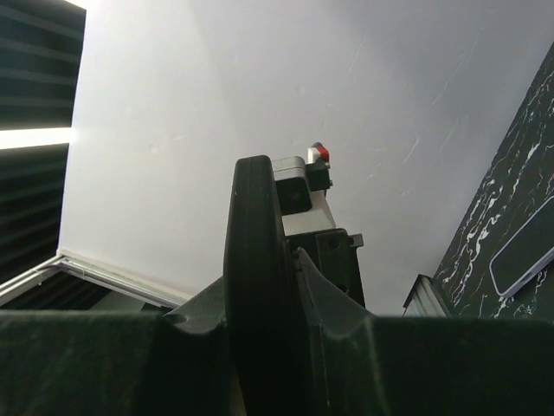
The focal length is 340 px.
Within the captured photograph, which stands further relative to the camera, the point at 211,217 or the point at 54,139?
the point at 54,139

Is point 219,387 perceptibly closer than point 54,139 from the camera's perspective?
Yes

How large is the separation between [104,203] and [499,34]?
97.8 cm

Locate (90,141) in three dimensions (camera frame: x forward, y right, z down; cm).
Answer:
(85.3, -47.4, -17.7)

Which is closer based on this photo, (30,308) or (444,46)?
(444,46)

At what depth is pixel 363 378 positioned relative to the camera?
0.043 metres

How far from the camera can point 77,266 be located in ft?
3.052

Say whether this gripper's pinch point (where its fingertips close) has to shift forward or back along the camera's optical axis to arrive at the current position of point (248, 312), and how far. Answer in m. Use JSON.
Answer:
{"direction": "back", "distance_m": 0.079}

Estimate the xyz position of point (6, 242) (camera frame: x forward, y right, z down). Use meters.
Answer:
(2.526, -2.042, 0.231)

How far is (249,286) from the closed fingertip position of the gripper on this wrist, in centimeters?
7.7

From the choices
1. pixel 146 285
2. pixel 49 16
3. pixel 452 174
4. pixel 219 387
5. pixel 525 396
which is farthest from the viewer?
pixel 49 16

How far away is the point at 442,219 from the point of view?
0.763m

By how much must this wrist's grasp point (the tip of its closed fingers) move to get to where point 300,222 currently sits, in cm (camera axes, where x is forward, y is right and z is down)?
(11.7, 2.0, -1.1)

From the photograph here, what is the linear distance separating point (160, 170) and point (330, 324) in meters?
0.839

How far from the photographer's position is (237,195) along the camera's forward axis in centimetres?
9.8

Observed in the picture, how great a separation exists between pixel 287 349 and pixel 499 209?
64.9cm

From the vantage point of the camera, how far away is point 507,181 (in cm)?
59.1

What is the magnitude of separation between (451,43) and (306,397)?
2.558ft

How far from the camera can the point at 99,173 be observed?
34.44 inches

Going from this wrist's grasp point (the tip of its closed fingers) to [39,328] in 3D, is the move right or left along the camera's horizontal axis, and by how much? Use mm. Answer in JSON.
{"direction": "left", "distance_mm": 22}

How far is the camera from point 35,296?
2.830 m

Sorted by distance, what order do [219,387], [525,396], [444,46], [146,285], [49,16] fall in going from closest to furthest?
1. [525,396]
2. [219,387]
3. [444,46]
4. [146,285]
5. [49,16]

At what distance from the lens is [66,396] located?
0.030 metres

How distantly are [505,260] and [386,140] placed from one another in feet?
1.113

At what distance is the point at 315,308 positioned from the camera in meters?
0.083

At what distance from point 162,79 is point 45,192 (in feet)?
8.464

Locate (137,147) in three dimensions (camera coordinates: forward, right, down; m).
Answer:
(0.838, -0.348, -0.158)
